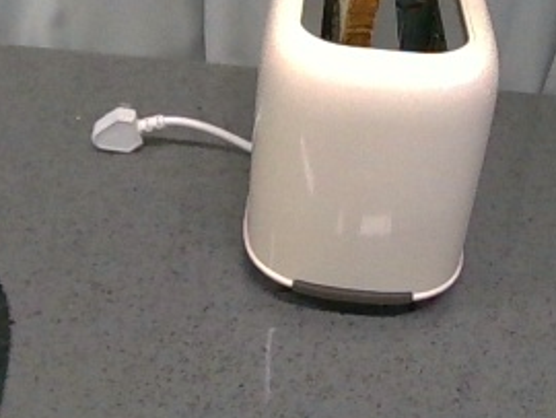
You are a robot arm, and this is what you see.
**whether the point at (417, 324) is farther from the viewer than the point at (373, 95)
Yes or no?**
yes

**what is distance of the point at (283, 145) to the camera
Don't use digits.**
forty-four centimetres

**Find the distance between the point at (27, 404) and the camera. Don't use digits.**
forty-three centimetres

**Guess how far the point at (83, 250) is from the lens. Don't use digits.**
fifty-three centimetres

**Work out how far the point at (482, 406) is from the camera's viewpoint. Don't use digits.**
forty-five centimetres

